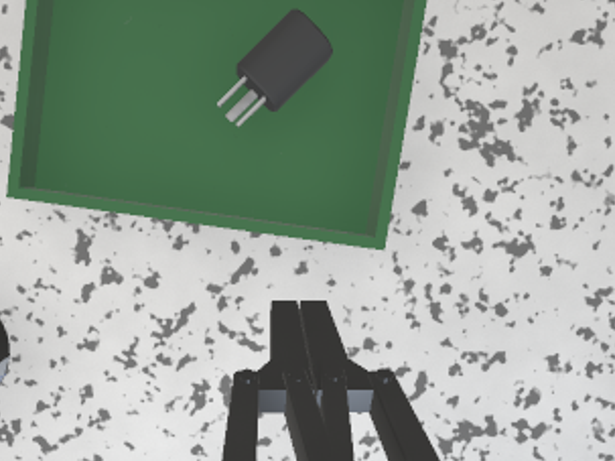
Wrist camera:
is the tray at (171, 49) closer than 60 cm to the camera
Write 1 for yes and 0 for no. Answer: 1
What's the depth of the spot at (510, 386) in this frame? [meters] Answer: Close to 0.300 m.
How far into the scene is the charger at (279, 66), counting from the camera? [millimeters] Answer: Maybe 239 mm.
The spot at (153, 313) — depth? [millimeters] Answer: I'd say 271 mm.
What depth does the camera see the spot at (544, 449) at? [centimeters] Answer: Roughly 30.5 cm.
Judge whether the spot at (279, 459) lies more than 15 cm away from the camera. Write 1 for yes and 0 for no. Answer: 1
